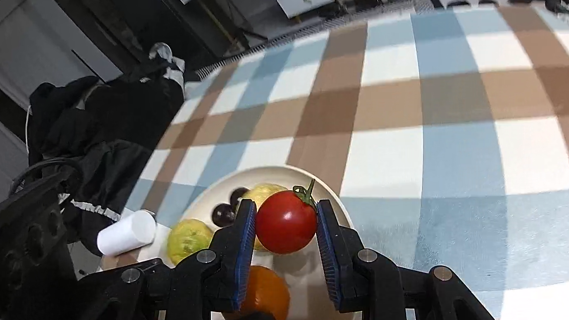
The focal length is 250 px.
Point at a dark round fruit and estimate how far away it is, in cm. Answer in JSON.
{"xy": [223, 216], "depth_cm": 21.8}
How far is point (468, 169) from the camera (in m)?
0.148
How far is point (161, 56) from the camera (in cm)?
92.9
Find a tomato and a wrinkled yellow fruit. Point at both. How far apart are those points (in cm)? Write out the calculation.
Tomato: pixel (285, 221), depth: about 10.6 cm
Wrinkled yellow fruit: pixel (189, 236), depth: about 19.4 cm
Offset in the image plane: about 9.2 cm
Depth offset = 19.4 - 10.6 = 8.8 cm
Total distance = sqrt(offset in the image plane^2 + depth offset^2) = sqrt(9.2^2 + 8.8^2) = 12.7 cm
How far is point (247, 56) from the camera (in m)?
0.488
